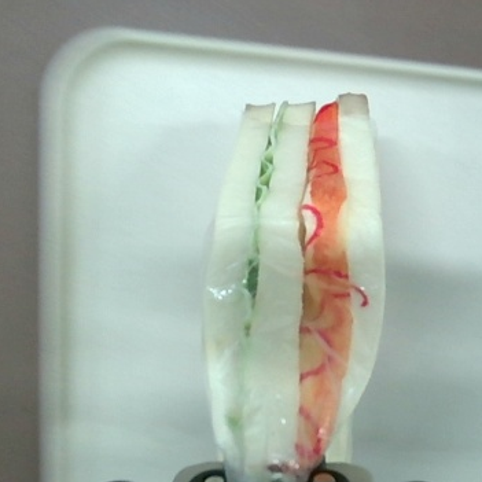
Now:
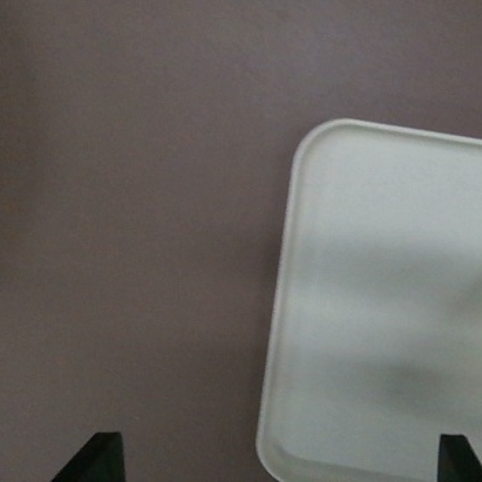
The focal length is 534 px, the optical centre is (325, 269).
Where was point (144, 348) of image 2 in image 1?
out of view
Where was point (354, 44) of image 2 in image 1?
out of view
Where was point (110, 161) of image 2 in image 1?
out of view
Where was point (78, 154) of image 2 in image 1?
out of view
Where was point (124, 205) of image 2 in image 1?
out of view
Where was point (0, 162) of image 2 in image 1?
out of view
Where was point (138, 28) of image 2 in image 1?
out of view
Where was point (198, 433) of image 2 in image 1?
out of view
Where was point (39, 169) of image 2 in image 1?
out of view
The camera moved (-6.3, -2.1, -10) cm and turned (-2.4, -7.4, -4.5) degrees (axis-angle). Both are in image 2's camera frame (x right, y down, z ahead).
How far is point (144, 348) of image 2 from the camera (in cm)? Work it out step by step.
Same point in image 1: out of view, so can't triangulate
Depth by eye ~ 39.5 cm
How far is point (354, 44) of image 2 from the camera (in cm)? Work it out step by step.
Same point in image 1: out of view, so can't triangulate
Depth by eye ~ 33.3 cm
